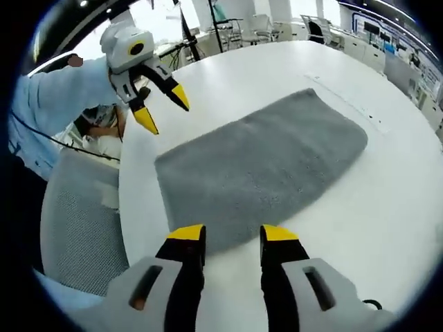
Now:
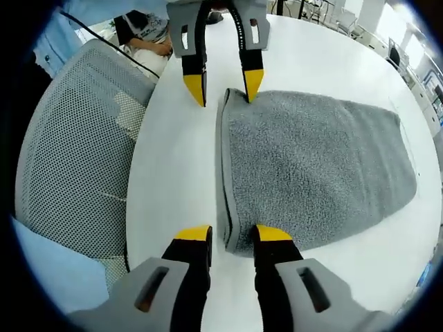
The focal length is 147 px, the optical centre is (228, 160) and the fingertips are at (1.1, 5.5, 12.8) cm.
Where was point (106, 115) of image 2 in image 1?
[94, 201]
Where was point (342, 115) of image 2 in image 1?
[244, 131]
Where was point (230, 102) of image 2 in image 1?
[160, 164]
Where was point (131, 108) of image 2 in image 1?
[109, 191]
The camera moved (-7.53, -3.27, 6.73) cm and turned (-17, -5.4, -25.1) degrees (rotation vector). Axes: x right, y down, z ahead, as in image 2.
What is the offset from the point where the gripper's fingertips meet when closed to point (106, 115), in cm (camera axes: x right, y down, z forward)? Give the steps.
Same point in image 1: (94, 201)
Lens distortion: too large to triangulate
Depth ≈ 15.1 cm
Right of the camera ≈ -17.8 cm
Down from the camera ≈ -6.6 cm
Offset = (right, down, depth) - fingertips = (-17.8, -6.6, 15.1) - (1.1, 5.5, 12.8) = (-18.9, -12.1, 2.3) cm
Is that point where the fingertips would close? no
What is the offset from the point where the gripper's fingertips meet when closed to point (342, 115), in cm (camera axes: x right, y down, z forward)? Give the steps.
Same point in image 1: (244, 131)
Lens distortion: too large to triangulate
Depth ≈ 14.2 cm
Right of the camera ≈ 15.1 cm
Down from the camera ≈ -6.0 cm
Offset = (right, down, depth) - fingertips = (15.1, -6.0, 14.2) - (1.1, 5.5, 12.8) = (14.0, -11.5, 1.4) cm
Is that point where the fingertips would close? no
